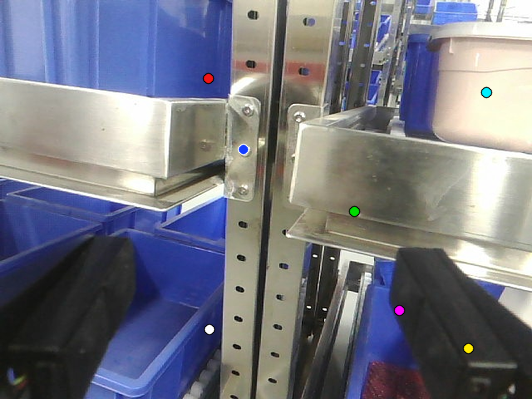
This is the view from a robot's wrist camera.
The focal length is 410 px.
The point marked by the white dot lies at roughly seventy-three centimetres from the camera.
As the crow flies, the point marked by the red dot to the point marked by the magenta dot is fifty-nine centimetres.
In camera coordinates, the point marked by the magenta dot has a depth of eleven centimetres.
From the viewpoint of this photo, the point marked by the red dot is sixty-five centimetres away.
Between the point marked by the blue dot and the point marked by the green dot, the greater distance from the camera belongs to the point marked by the blue dot.
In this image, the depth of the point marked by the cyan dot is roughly forty-nine centimetres.
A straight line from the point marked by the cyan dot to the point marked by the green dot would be twenty-eight centimetres long.
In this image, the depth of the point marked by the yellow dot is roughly eight centimetres.
